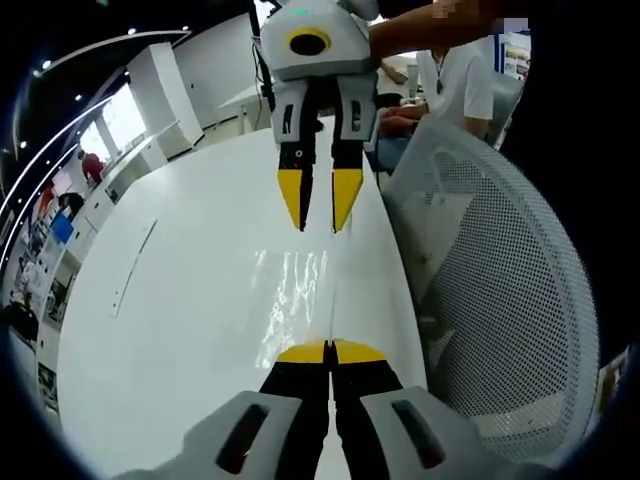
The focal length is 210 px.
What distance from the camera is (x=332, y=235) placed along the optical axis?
32.2 cm

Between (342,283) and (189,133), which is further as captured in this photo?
(189,133)

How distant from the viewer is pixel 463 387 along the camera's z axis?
14.3 cm

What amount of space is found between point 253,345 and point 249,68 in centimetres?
497.2

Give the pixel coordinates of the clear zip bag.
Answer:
[295, 299]

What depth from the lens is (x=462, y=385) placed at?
0.145 metres

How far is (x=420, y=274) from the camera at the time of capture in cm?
25.8

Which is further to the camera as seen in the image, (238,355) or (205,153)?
(205,153)

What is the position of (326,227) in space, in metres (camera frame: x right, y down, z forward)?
(0.003, -0.018, 0.335)

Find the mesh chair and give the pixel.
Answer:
[500,299]

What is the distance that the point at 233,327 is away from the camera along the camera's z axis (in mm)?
246

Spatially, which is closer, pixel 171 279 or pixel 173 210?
pixel 171 279

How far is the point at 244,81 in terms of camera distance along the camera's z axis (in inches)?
133.51

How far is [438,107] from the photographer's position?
1.864ft

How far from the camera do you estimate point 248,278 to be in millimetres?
294

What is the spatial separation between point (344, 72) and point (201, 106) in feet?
17.638

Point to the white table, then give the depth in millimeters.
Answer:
(180, 299), 284 millimeters

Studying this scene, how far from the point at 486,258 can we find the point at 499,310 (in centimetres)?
5.5

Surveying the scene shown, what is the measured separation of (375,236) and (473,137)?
0.651ft

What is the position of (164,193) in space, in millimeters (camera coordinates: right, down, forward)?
(-534, -151, 546)
